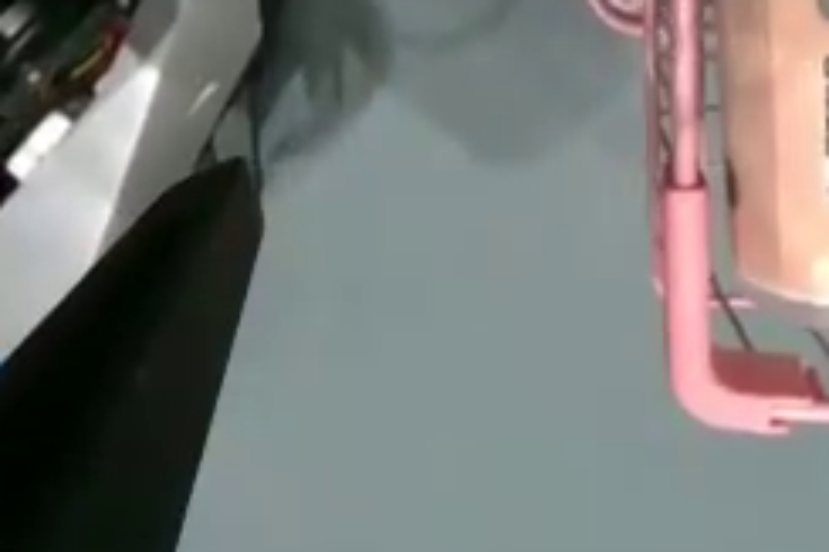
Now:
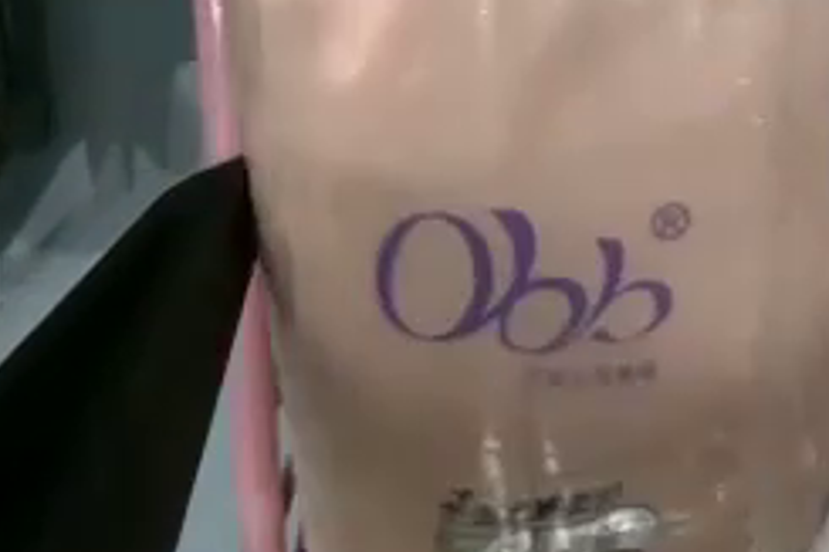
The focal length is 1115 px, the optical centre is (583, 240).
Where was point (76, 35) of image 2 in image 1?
out of view
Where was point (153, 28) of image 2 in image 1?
out of view
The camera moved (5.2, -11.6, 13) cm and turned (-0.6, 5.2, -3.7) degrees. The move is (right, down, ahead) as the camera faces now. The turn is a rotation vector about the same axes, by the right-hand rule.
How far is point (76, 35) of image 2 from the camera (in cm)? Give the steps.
Match in image 1: out of view, so can't triangulate
Estimated depth ≈ 83.1 cm
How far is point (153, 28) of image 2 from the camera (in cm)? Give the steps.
Match in image 1: out of view, so can't triangulate
Estimated depth ≈ 82.8 cm
